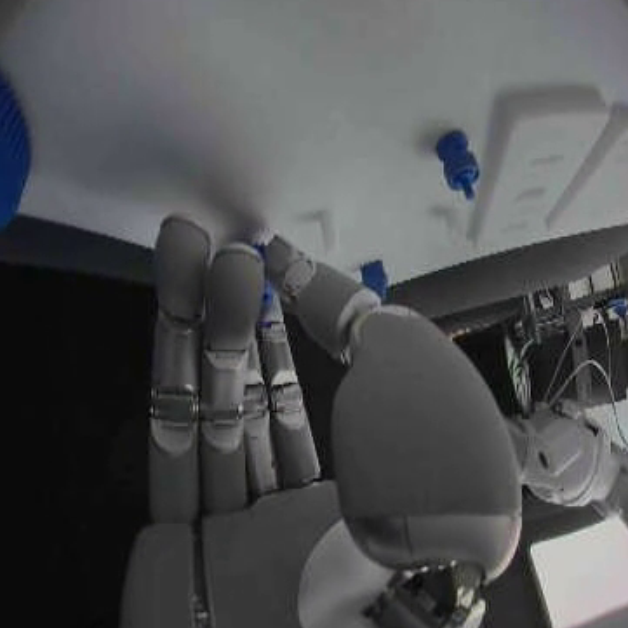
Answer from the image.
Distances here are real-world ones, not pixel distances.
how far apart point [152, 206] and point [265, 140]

About 5.5 centimetres.

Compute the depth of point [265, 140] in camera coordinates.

Maybe 7.4 centimetres.

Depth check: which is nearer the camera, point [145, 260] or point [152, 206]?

Looks like point [152, 206].

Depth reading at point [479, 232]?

About 14.0 centimetres from the camera.

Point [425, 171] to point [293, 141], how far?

It's about 6.1 centimetres.

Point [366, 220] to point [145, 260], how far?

Looks like 14.1 centimetres.

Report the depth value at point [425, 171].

Somewhere near 9.5 centimetres.

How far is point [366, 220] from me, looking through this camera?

Approximately 12.9 centimetres.

